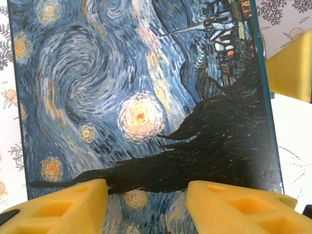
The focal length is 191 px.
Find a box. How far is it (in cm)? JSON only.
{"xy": [141, 97], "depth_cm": 9.3}
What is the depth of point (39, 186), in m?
0.100
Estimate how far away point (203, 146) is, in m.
0.088
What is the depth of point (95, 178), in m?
0.095
